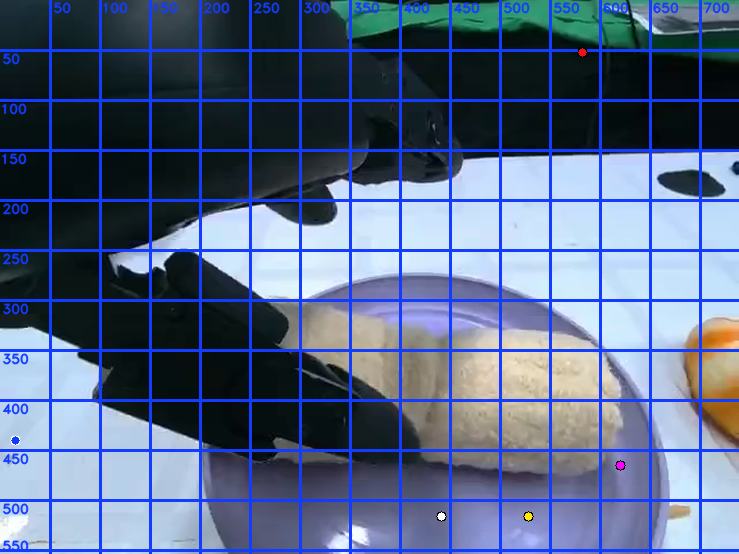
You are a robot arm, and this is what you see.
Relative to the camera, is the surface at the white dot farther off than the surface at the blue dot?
No
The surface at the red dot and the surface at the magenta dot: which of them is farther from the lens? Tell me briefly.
The surface at the red dot.
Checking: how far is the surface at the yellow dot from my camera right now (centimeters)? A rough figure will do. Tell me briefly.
Estimated at 19 cm.
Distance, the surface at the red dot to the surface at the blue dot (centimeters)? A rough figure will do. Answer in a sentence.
I get 79 cm.
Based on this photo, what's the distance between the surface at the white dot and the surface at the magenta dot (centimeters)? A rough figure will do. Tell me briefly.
Around 8 cm.
